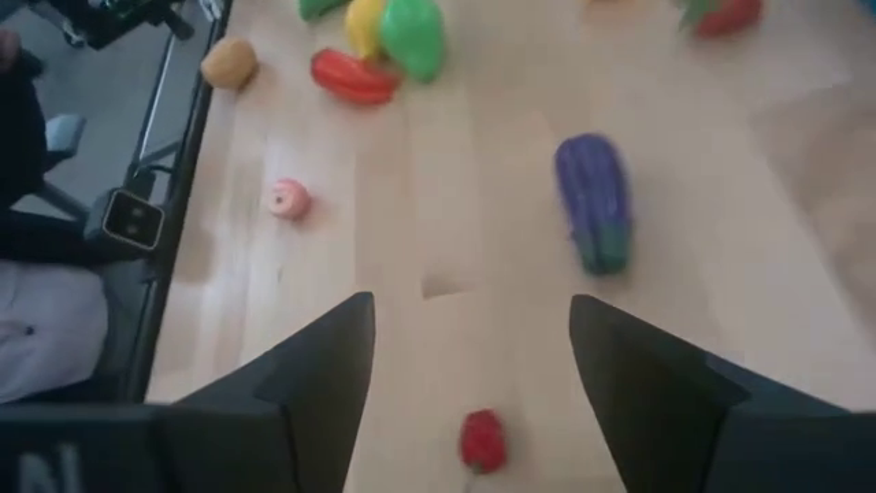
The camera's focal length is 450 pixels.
- Looking at the gripper, is the purple eggplant off to its left or its right?
- right
- How far forward of the tool tip is the purple eggplant, along the tool axis in cm?
- 11.6 centimeters
- Which one, up or down in the camera frame, makes the tool point straight at the purple eggplant?
- up
